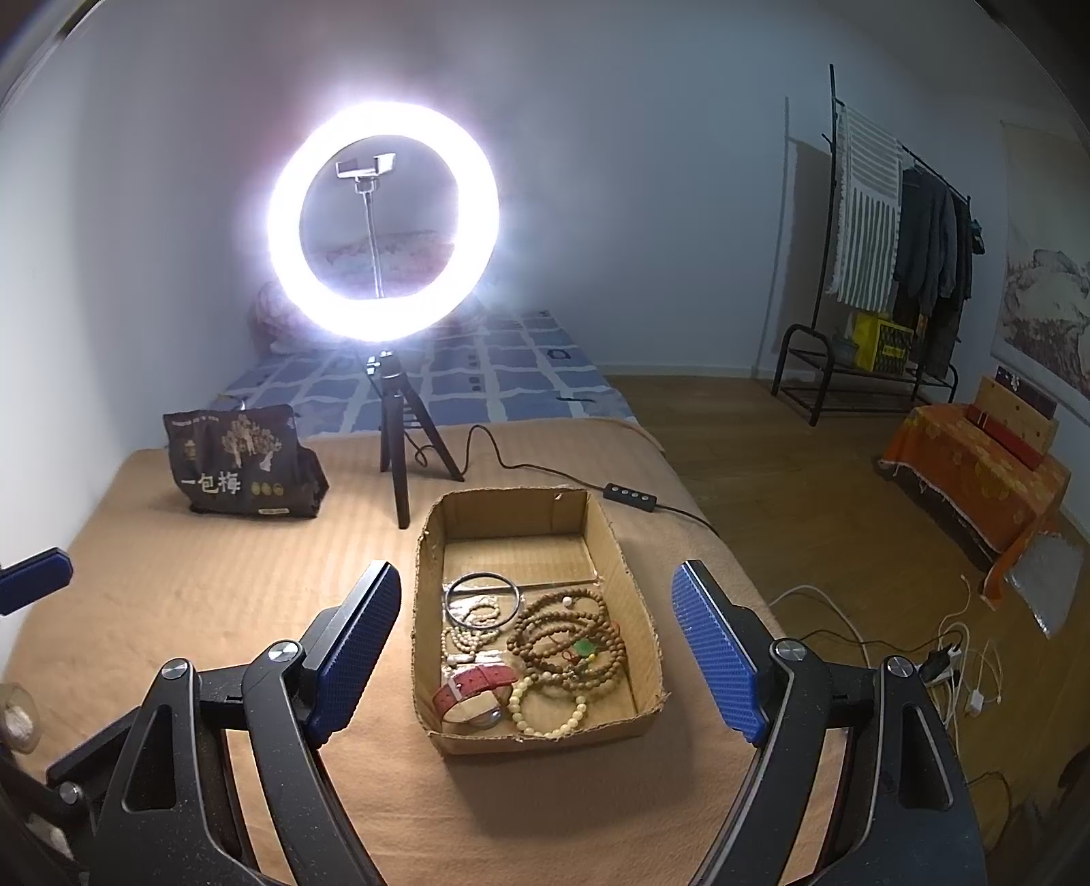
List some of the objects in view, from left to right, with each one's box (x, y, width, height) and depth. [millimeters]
black snack bag: [164, 405, 164, 112], 442 mm
ring light: [267, 102, 232, 240], 414 mm
cardboard box: [412, 488, 254, 266], 457 mm
red strap: [433, 664, 85, 56], 249 mm
brown bead bracelet: [508, 589, 119, 103], 337 mm
yellow box: [852, 312, 62, 62], 1463 mm

